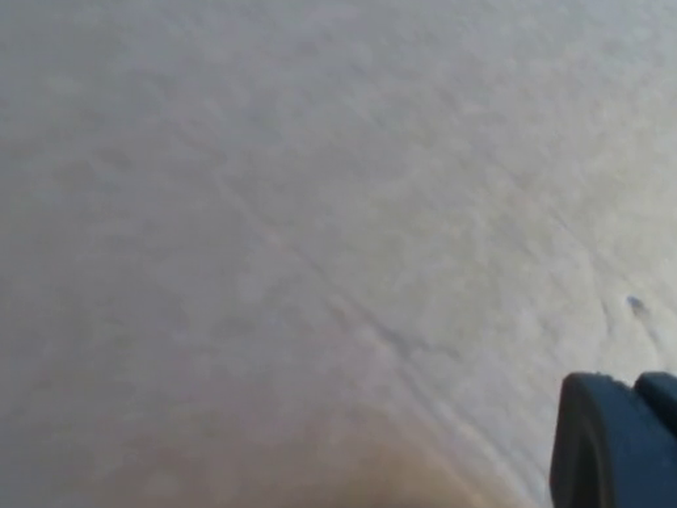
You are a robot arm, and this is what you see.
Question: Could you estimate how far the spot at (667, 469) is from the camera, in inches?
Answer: 3.5

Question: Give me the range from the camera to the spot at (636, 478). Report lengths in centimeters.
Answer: 8.6

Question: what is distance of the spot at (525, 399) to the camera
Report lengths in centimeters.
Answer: 16.4

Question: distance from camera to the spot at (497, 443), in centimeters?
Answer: 15.6

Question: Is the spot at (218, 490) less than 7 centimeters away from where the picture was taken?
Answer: No.

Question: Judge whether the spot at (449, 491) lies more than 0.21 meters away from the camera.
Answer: No.

